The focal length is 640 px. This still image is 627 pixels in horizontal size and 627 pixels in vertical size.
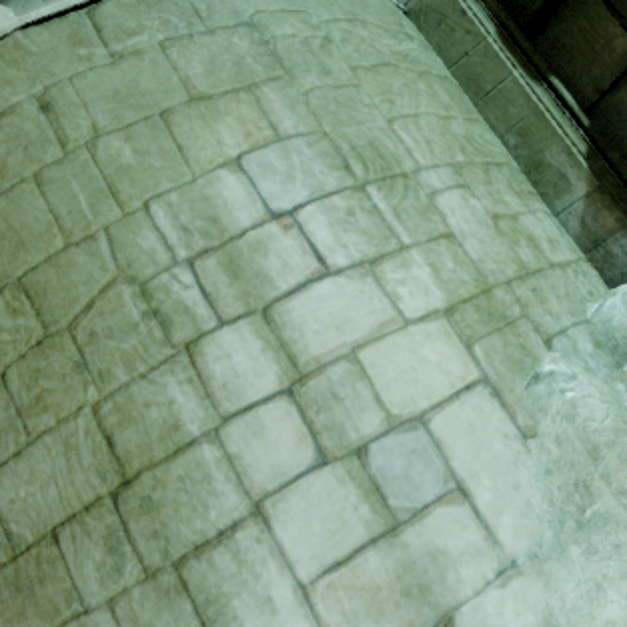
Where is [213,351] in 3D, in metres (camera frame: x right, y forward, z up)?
(-0.43, 2.88, -0.17)

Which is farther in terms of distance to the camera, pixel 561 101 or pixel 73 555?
pixel 561 101

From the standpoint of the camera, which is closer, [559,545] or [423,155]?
[559,545]

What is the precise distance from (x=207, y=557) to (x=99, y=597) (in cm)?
51

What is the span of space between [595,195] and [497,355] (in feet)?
6.00

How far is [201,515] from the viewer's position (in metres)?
2.70

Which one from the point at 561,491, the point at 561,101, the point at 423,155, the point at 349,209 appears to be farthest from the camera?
the point at 561,101

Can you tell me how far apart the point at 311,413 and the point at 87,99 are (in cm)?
194

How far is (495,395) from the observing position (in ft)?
9.63

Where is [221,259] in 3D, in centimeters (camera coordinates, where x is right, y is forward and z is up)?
(-42, 304, 25)

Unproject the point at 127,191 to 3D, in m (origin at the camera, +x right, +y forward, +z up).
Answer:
(-0.87, 3.14, 0.58)

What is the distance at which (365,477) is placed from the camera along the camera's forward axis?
2.70m

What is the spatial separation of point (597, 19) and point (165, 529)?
450cm

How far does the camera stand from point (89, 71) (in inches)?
132

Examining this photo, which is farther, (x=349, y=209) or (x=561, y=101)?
(x=561, y=101)

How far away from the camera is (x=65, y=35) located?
11.3 feet

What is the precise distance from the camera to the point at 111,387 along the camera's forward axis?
2.91m

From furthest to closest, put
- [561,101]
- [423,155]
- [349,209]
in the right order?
[561,101]
[423,155]
[349,209]

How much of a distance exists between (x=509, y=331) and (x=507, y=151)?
1861 mm

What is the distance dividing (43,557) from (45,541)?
2.8 inches

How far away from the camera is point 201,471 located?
275 centimetres

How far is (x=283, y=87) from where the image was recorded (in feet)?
11.4

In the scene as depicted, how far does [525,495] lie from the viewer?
2754mm
